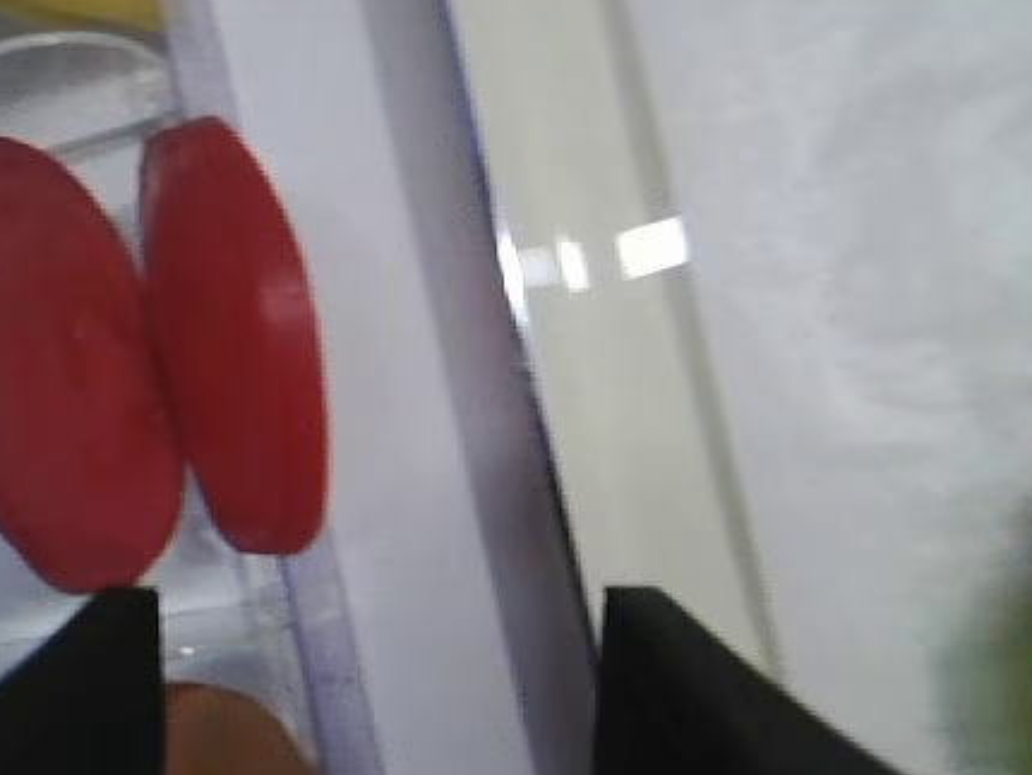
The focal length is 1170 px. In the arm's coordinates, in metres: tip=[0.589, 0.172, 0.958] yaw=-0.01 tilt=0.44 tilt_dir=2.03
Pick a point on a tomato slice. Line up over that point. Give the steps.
Tomato slice: at (226, 286)
Going straight down, the gripper lands at: (505, 538)
Error right in the image ≈ -0.038 m
Error up in the image ≈ 0.048 m
Image right, in the arm's axes = (cos(yaw), sin(yaw)) = (cos(-0.01), sin(-0.01)) = (1.000, -0.010)
Image up, in the arm's axes = (-sin(yaw), cos(yaw)) = (0.010, 1.000)
Move = error right * image right + error up * image up = -0.038 * (1.000, -0.010) + 0.048 * (0.010, 1.000) = (-0.038, 0.048) m
Target = tip + move = (0.589, 0.172) + (-0.038, 0.048) = (0.551, 0.220) m
Distance to move = sqrt((-0.038)^2 + 0.048^2) = 0.061 m
Lined up before moving (within 0.02 m)? 0.061 >= 0.02, so no
